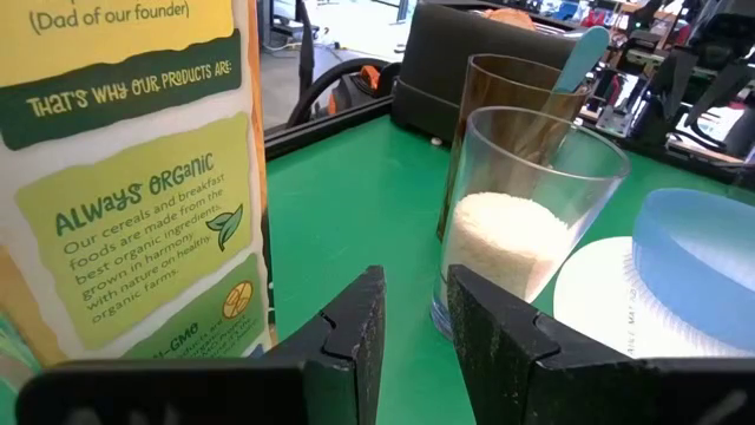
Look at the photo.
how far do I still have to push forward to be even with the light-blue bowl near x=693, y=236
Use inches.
Measured along the approach axis, the fingertips are short of the light-blue bowl near x=693, y=236 by 10.4 inches.
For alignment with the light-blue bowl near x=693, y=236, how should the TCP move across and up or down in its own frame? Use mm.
To center the light-blue bowl near x=693, y=236 on the tool axis, the gripper moves 311 millimeters right and 98 millimeters down.
